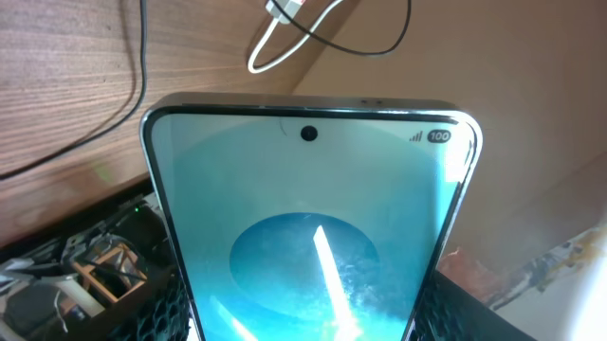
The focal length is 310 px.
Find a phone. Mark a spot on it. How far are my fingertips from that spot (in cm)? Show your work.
Where the fingertips would meet: pixel (301, 280), depth ≈ 9.5 cm
Phone: pixel (310, 185), depth ≈ 7.0 cm
Forward = object depth - fingertip depth = 7.0 - 9.5 = -2.5 cm
Right of the fingertips ≈ 0.2 cm
Down from the fingertips ≈ -3.1 cm
Total distance = sqrt(forward^2 + right^2 + down^2) = sqrt((-2.5)^2 + 0.2^2 + (-3.1)^2) = 4.0 cm
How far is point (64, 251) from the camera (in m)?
0.377
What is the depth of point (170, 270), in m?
0.085
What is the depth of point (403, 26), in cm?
71.5
